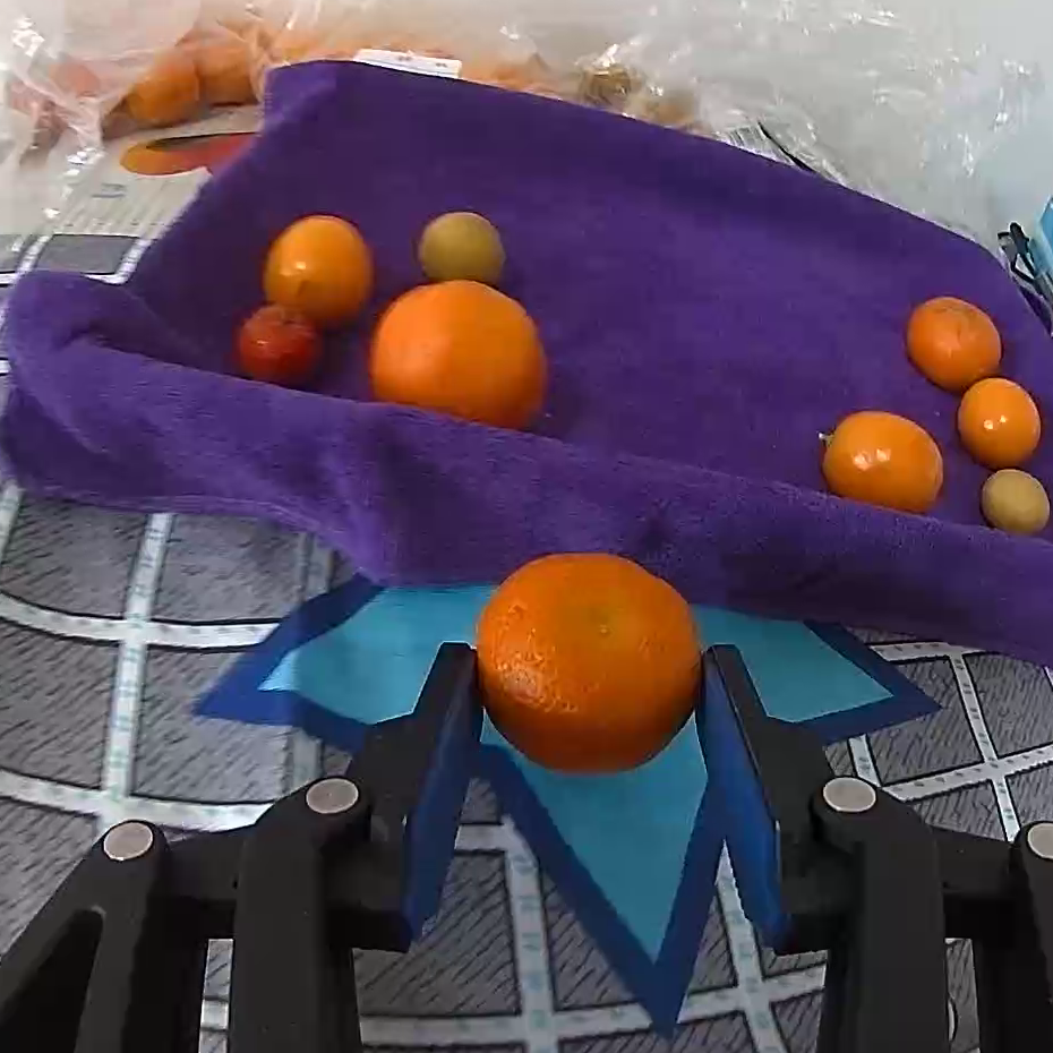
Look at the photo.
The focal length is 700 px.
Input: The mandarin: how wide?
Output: 3.6 cm.
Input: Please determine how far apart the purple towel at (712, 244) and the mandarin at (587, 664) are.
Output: 22.6 cm.
